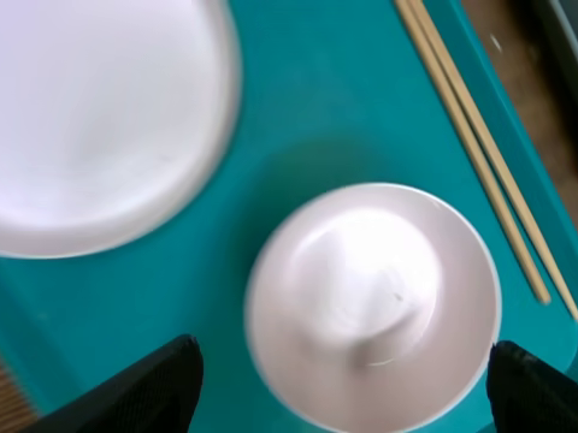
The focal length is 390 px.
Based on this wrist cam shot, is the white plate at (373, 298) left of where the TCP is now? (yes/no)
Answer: no
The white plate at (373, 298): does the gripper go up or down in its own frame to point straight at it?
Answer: For pointing at the white plate at (373, 298), the required vertical shift in the gripper frame is down.
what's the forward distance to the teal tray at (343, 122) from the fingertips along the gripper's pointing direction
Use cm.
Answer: Along where the gripper points, the separation between its tips and the teal tray at (343, 122) is 15.3 cm.
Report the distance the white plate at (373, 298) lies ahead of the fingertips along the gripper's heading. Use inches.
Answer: For the fingertips to be even with the white plate at (373, 298), the arm must advance 4.0 in.
